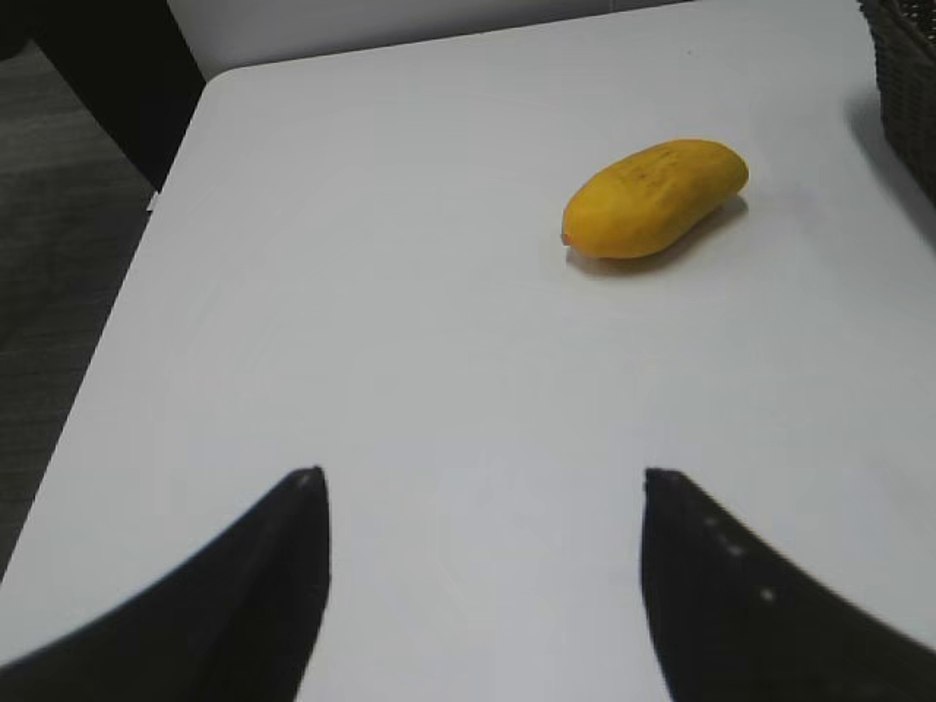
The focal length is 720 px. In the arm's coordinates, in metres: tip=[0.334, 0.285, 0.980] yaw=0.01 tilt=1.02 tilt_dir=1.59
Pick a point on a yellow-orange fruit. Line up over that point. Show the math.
Yellow-orange fruit: at (655, 199)
Going straight down, the gripper lands: below the picture
Gap right in the picture ~ 0.099 m
Gap up in the picture ~ 0.268 m
Picture right, in the arm's axes = (cos(yaw), sin(yaw)) = (cos(0.01), sin(0.01)) = (1.000, 0.010)
Picture up, in the arm's axes = (-sin(yaw), cos(yaw)) = (-0.010, 1.000)
Move = gap right * picture right + gap up * picture up = 0.099 * (1.000, 0.010) + 0.268 * (-0.010, 1.000) = (0.096, 0.269) m
Goal = tip + move = (0.334, 0.285) + (0.096, 0.269) = (0.430, 0.554) m
Length of the move = sqrt(0.096**2 + 0.269**2) = 0.286 m
Lined up before moving (within 0.02 m)? 0.286 >= 0.02, so no
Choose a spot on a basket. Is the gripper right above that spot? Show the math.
Basket: at (903, 44)
Going straight down, the gripper lands: below the picture
Gap right in the picture ~ 0.228 m
Gap up in the picture ~ 0.322 m
Picture right, in the arm's axes = (cos(yaw), sin(yaw)) = (cos(0.01), sin(0.01)) = (1.000, 0.010)
Picture up, in the arm's axes = (-sin(yaw), cos(yaw)) = (-0.010, 1.000)
Move = gap right * picture right + gap up * picture up = 0.228 * (1.000, 0.010) + 0.322 * (-0.010, 1.000) = (0.225, 0.324) m
Goal = tip + move = (0.334, 0.285) + (0.225, 0.324) = (0.559, 0.609) m
Length of the move = sqrt(0.225**2 + 0.324**2) = 0.394 m
Lined up (within 0.02 m)? 0.394 >= 0.02, so no
